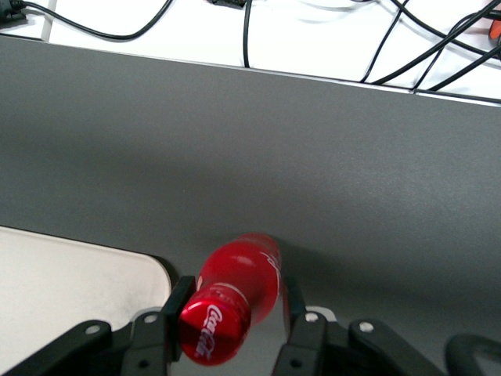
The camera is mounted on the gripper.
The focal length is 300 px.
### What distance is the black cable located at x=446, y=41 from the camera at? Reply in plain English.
Estimated at 0.282 metres.

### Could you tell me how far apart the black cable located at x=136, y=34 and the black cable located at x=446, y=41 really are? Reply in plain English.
I'd say 0.316 metres.

